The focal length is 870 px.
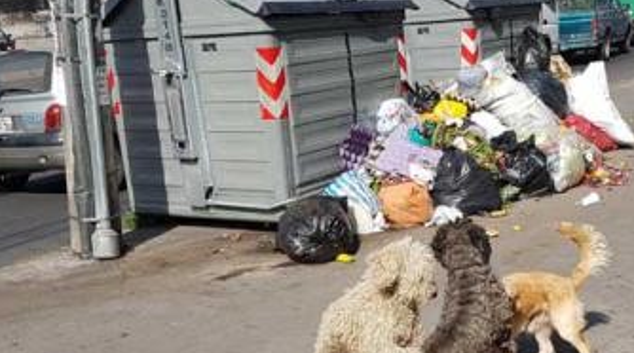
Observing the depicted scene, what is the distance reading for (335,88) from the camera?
7721 millimetres

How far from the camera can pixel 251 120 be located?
721 cm

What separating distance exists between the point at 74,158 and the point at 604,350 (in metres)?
4.56

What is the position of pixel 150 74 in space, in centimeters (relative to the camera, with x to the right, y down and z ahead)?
(-143, -89, 777)

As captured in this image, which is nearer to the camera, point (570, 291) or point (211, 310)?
point (570, 291)

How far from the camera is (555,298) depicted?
12.8 ft

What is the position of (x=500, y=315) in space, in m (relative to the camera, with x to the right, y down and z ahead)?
(0.75, 0.57, 3.50)

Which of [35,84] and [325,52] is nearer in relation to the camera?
[325,52]

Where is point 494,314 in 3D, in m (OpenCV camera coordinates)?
(0.72, 0.56, 3.48)

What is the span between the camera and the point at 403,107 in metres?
8.09

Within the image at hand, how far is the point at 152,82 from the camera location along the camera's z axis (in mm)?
7781

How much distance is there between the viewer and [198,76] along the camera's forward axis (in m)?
7.47

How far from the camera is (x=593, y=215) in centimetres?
702

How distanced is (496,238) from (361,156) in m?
1.63

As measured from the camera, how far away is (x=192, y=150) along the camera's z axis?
25.1ft

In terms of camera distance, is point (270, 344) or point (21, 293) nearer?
point (270, 344)

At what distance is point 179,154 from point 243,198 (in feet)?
2.42

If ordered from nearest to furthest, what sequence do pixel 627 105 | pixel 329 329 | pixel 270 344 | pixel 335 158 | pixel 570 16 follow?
pixel 329 329
pixel 270 344
pixel 335 158
pixel 627 105
pixel 570 16

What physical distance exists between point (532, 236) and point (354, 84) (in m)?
2.31

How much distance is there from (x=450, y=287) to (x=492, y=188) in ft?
12.9

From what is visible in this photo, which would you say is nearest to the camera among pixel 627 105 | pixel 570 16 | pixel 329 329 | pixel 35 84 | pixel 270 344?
pixel 329 329

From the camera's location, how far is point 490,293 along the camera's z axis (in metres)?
3.51

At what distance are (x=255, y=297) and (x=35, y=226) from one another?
3991mm
